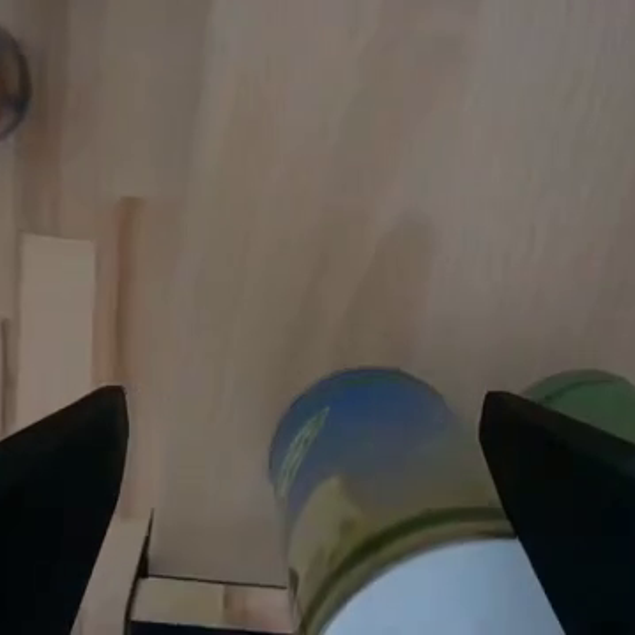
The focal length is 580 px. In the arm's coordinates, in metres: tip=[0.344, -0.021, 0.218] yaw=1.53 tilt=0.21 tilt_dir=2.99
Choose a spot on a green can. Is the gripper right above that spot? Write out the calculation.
Green can: at (598, 405)
Going straight down, the gripper lands at: (290, 344)
Gap right in the picture ~ 0.094 m
Gap up in the picture ~ -0.015 m
Picture right, in the arm's axes = (cos(yaw), sin(yaw)) = (cos(1.53), sin(1.53)) = (0.041, 0.999)
Picture up, in the arm's axes = (-sin(yaw), cos(yaw)) = (-0.999, 0.041)
Move = gap right * picture right + gap up * picture up = 0.094 * (0.041, 0.999) + (-0.015) * (-0.999, 0.041) = (0.019, 0.093) m
New position = tip + move = (0.344, -0.021) + (0.019, 0.093) = (0.363, 0.072) m
Distance to move = sqrt(0.019**2 + 0.093**2) = 0.095 m
Lined up (within 0.02 m)? 0.095 >= 0.02, so no
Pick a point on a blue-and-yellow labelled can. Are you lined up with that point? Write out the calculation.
Blue-and-yellow labelled can: at (377, 494)
Going straight down, the gripper lands at: (290, 344)
Gap right in the picture ~ 0.016 m
Gap up in the picture ~ -0.023 m
Picture right, in the arm's axes = (cos(yaw), sin(yaw)) = (cos(1.53), sin(1.53)) = (0.041, 0.999)
Picture up, in the arm's axes = (-sin(yaw), cos(yaw)) = (-0.999, 0.041)
Move = gap right * picture right + gap up * picture up = 0.016 * (0.041, 0.999) + (-0.023) * (-0.999, 0.041) = (0.024, 0.015) m
New position = tip + move = (0.344, -0.021) + (0.024, 0.015) = (0.368, -0.006) m
Distance to move = sqrt(0.024**2 + 0.015**2) = 0.028 m
Lined up (within 0.02 m)? 0.028 >= 0.02, so no
